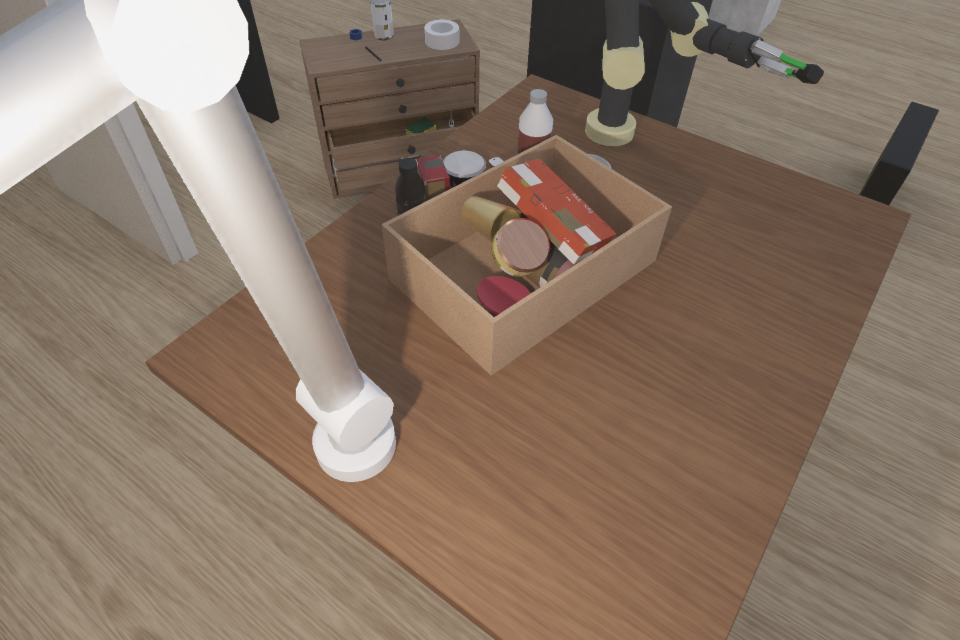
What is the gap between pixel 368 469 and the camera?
0.818m

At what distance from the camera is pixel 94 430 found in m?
1.735

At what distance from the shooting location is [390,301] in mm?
1043

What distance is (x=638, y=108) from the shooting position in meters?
2.073

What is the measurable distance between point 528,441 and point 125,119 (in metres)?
1.542

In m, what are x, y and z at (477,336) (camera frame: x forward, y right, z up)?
(0.918, -0.004, -0.024)

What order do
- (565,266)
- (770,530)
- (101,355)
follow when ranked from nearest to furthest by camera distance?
(770,530) → (565,266) → (101,355)

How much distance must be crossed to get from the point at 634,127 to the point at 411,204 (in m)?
0.538

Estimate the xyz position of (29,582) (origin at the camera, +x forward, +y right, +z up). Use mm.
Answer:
(1474, -1035, -603)

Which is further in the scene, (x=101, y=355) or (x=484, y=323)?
(x=101, y=355)

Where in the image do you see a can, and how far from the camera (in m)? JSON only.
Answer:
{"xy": [520, 247], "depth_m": 0.956}

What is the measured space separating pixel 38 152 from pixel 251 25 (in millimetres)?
2363

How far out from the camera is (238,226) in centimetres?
49.3

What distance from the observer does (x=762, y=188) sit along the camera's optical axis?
1250 mm

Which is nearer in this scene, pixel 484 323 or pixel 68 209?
pixel 484 323

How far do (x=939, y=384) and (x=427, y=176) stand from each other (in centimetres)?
168.1

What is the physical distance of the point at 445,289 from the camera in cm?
92.2

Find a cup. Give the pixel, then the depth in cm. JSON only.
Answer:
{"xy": [486, 215], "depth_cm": 99.0}

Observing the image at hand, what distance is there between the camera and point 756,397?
3.054 feet
